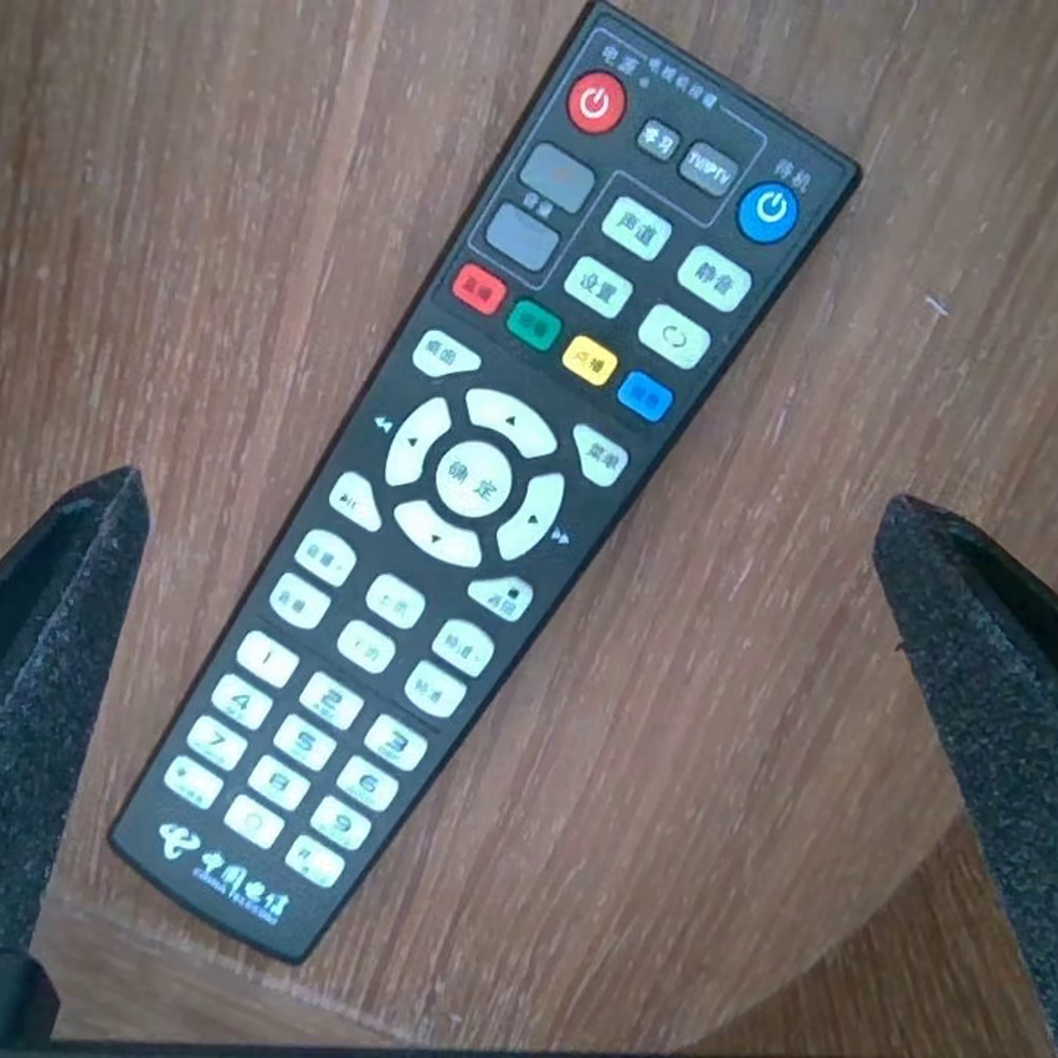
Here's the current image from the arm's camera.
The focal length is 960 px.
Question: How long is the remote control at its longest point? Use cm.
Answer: 18 centimeters

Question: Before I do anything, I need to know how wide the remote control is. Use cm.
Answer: 5 centimeters

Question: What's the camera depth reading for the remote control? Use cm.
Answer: 15 centimeters

